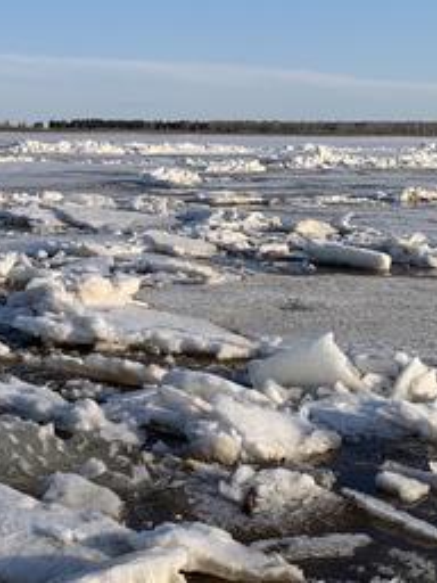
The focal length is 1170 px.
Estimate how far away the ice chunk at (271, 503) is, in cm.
318.9
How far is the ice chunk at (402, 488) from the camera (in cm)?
326.6
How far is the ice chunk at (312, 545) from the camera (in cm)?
286.5
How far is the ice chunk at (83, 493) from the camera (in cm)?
309.6
